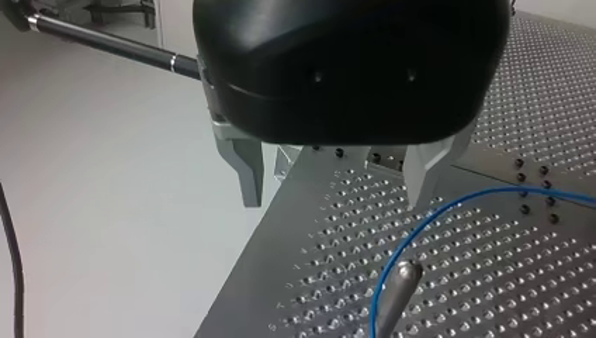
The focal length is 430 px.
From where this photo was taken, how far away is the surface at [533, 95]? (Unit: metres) About 0.689 metres from the camera.
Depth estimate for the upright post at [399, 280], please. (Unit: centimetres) Approximately 18.2 centimetres.
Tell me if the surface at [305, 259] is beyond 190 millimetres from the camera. yes
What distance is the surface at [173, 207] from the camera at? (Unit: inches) It's about 49.4 inches away.
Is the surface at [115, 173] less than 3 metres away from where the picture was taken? yes
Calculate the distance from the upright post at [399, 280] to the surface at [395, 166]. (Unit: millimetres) Roughly 316 millimetres.
